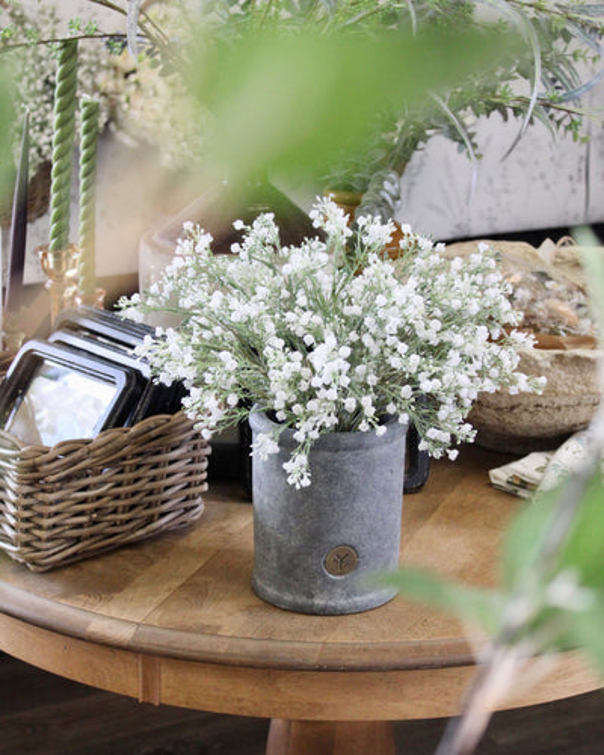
Between the baby's breath bouquet seen at [332, 334] and the candle holder seen at [59, 277], which is further from where the shot was taken?
The candle holder.
What's the as-the-crow-flies distance from the baby's breath bouquet seen at [332, 334] to the grey concrete pot seen at [328, 521]?
About 0.19 m.
camera distance: the spot at pixel [53, 277] less than the spot at pixel [263, 618]?
No.
